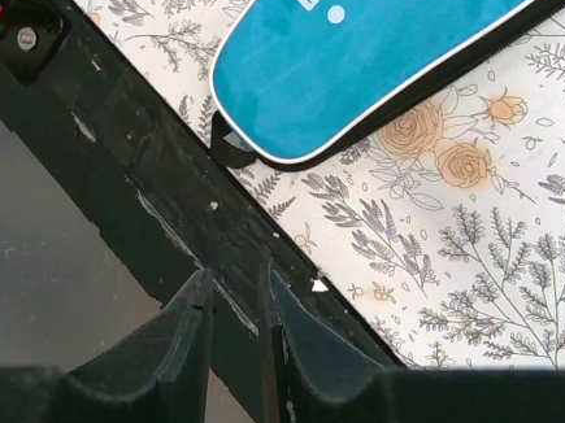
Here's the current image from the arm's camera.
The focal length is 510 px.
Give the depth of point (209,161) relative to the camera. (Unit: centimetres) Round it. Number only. 37
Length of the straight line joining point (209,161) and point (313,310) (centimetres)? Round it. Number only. 13
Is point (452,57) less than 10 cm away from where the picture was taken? No.
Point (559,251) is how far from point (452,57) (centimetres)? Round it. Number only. 13
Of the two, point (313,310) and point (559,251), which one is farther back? point (313,310)
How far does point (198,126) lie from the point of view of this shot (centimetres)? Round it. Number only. 37
